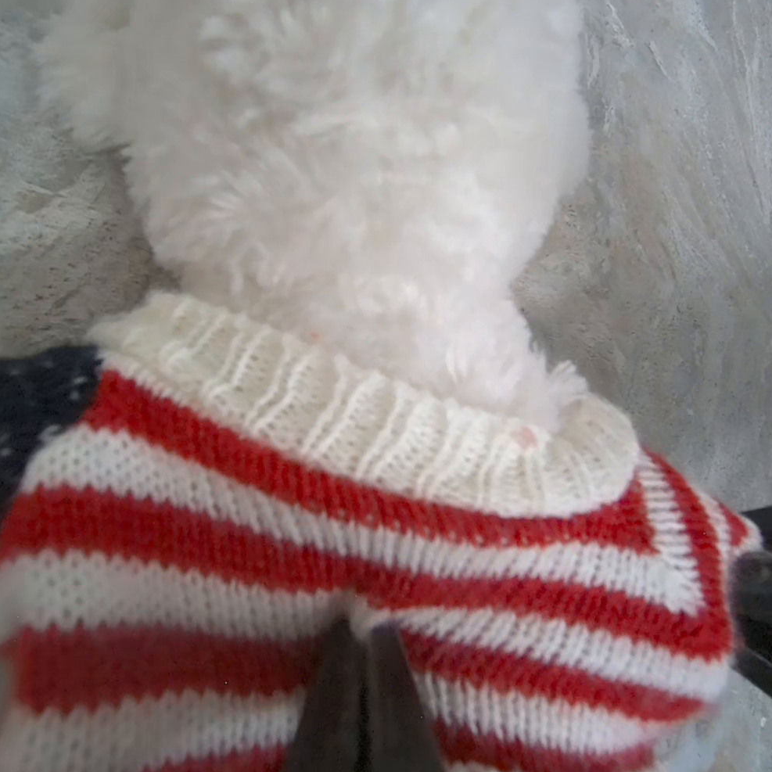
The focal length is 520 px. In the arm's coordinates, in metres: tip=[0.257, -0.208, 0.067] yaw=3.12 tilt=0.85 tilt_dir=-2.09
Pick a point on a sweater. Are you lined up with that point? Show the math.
Sweater: pixel (144, 500)
Where the gripper would land, going straight down: (248, 593)
Error right in the picture ≈ -0.039 m
Error up in the picture ≈ 0.024 m
Picture right, in the arm's axes = (cos(yaw), sin(yaw)) = (cos(3.12), sin(3.12)) = (-1.000, 0.022)
Picture up, in the arm's axes = (-sin(yaw), cos(yaw)) = (-0.022, -1.000)
Move = error right × picture right + error up × picture up = -0.039 × (-1.000, 0.022) + 0.024 × (-0.022, -1.000) = (0.038, -0.025) m
Goal = tip + move = (0.257, -0.208) + (0.038, -0.025) = (0.295, -0.233) m
Length of the move = √(0.038² + (-0.025)²) = 0.045 m
Lined up (within 0.02 m)? 0.045 ≥ 0.02, so no
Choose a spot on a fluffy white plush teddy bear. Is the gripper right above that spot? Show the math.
Fluffy white plush teddy bear: pixel (316, 441)
Where the gripper would land, going straight down: (248, 593)
Error right in the picture ≈ -0.015 m (as if seen from straight overhead; perspective puts the point's pixel right of the landing spot)
Error up in the picture ≈ 0.033 m
Picture right, in the arm's axes = (cos(yaw), sin(yaw)) = (cos(3.12), sin(3.12)) = (-1.000, 0.022)
Picture up, in the arm's axes = (-sin(yaw), cos(yaw)) = (-0.022, -1.000)
Move = error right × picture right + error up × picture up = -0.015 × (-1.000, 0.022) + 0.033 × (-0.022, -1.000) = (0.014, -0.033) m
Goal = tip + move = (0.257, -0.208) + (0.014, -0.033) = (0.271, -0.241) m
Length of the move = √(0.014² + (-0.033)²) = 0.036 m
Lined up (within 0.02 m)? 0.036 ≥ 0.02, so no
